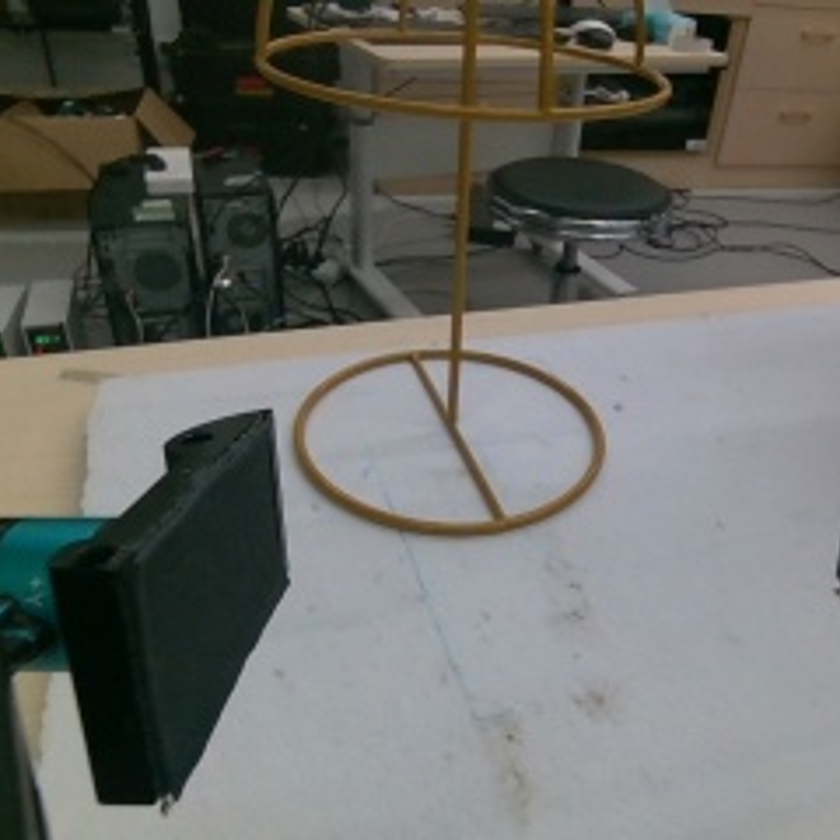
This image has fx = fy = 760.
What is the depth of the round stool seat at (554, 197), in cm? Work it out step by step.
Real size ≈ 30.2 cm
Endpoints: (491, 197), (670, 197)
Size in pixels = 670 - 491 = 179 px
Distance from the camera = focal length × real size / size in pixels = 760 × 30.2 / 179 = 128.2 cm
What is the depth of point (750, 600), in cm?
31.8
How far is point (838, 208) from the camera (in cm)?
300.4
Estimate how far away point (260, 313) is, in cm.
174.7
